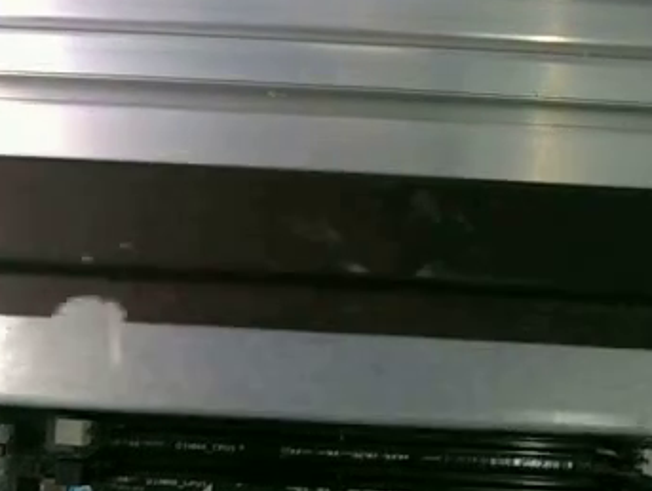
Q1. between the spot at pixel (x=362, y=318) and the spot at pixel (x=95, y=459) which is further from camera
Reply in plain English.
A1. Looking at the spot at pixel (x=362, y=318) and the spot at pixel (x=95, y=459), the one further back is the spot at pixel (x=95, y=459).

Q2. Distance of the spot at pixel (x=232, y=113) from the lens (cm)? Reply in plain English.
A2. The spot at pixel (x=232, y=113) has a depth from the camera of 22.7 cm.

Q3. Of the two, the spot at pixel (x=122, y=65) and the spot at pixel (x=156, y=389), which is closest to the camera? Reply in plain English.
A3. From the camera's viewpoint, the closer of the spot at pixel (x=122, y=65) and the spot at pixel (x=156, y=389) is the spot at pixel (x=156, y=389).

Q4. Compute the depth of the spot at pixel (x=544, y=90) in camera coordinates. In cm, please. Reply in plain English.
A4. The spot at pixel (x=544, y=90) appears at a camera distance of 23.4 cm.

Q5. Find the real distance, not the image one, between the spot at pixel (x=95, y=459) and the spot at pixel (x=230, y=12). In cm, please. Reply in plain English.
A5. The spot at pixel (x=95, y=459) and the spot at pixel (x=230, y=12) sit about 13.5 cm from each other.

Q6. What's the length of the vector from the spot at pixel (x=232, y=113) to the spot at pixel (x=544, y=90) (cm)? Reply in plain English.
A6. The straight-line distance between the spot at pixel (x=232, y=113) and the spot at pixel (x=544, y=90) is 9.3 cm.

